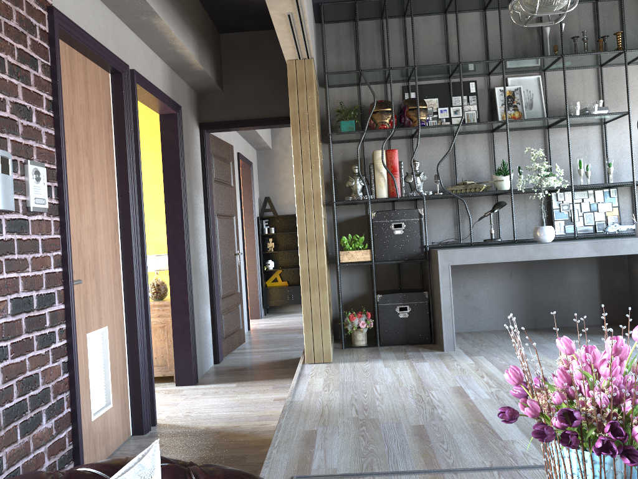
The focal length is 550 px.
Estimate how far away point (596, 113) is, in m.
5.413
